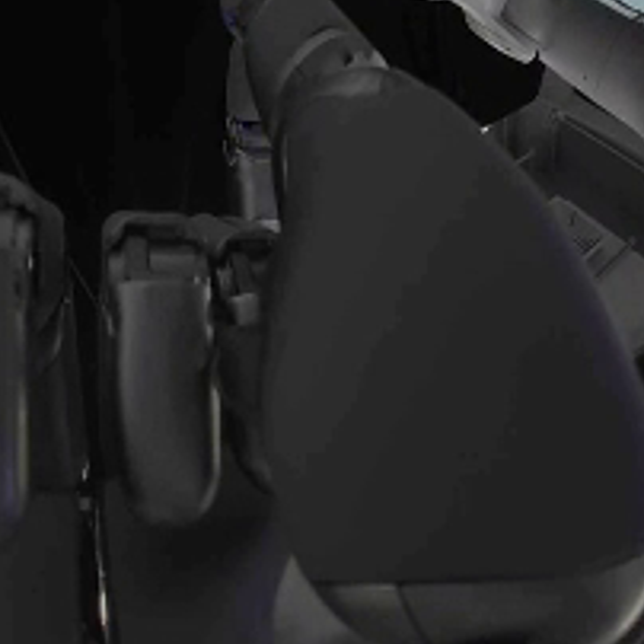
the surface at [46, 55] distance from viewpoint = 0.552 m
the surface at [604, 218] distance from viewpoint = 2.659 m
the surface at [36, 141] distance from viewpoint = 0.596 m
